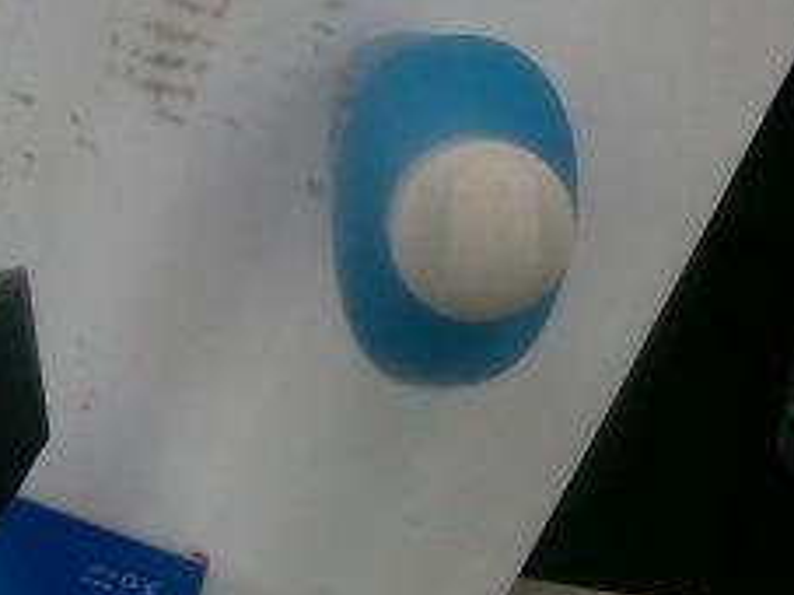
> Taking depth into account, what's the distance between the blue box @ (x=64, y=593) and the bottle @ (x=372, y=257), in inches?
Around 10 in.
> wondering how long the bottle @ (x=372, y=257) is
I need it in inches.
It's 3 in long.
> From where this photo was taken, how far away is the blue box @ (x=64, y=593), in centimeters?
Maybe 31 cm.
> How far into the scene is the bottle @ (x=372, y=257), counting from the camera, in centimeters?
Around 15 cm.
